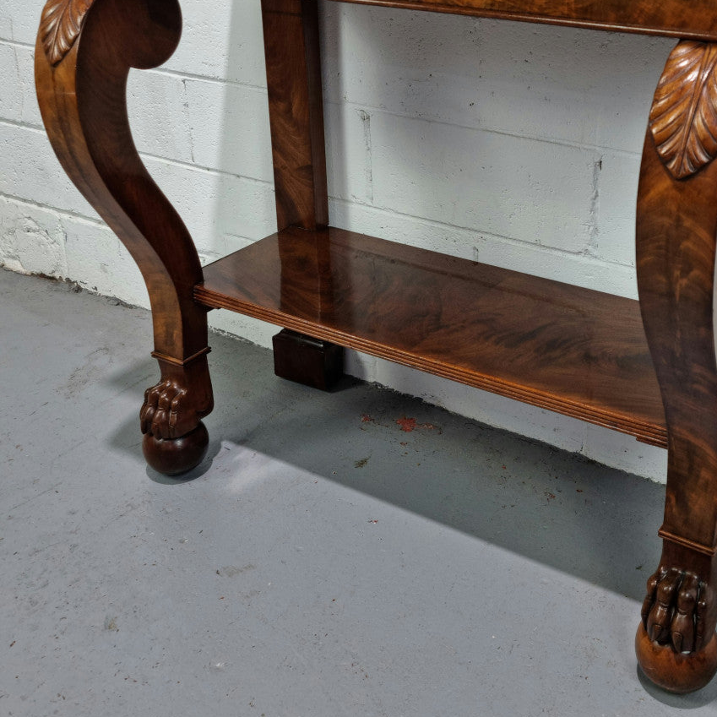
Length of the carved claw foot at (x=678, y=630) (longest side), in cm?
about 13.7 cm
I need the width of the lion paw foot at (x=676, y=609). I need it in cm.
about 7.5 cm
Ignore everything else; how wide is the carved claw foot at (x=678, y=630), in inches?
about 3.3 in
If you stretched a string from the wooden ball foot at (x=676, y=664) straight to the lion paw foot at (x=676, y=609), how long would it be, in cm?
about 5.9 cm
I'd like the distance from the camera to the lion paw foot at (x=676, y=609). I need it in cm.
about 162.4 cm
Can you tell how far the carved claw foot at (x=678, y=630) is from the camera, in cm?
about 161.3 cm
